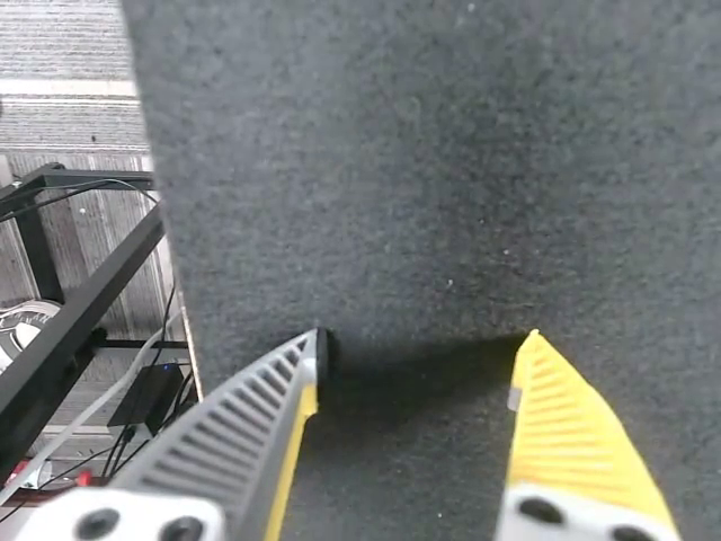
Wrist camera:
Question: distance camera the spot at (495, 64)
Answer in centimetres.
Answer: Roughly 8.7 cm from the viewpoint.

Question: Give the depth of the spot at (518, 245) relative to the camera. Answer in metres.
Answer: Roughly 0.105 m from the viewpoint.

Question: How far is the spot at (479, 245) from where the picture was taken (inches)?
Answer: Close to 4.1 in.

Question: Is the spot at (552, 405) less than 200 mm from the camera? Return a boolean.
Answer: true

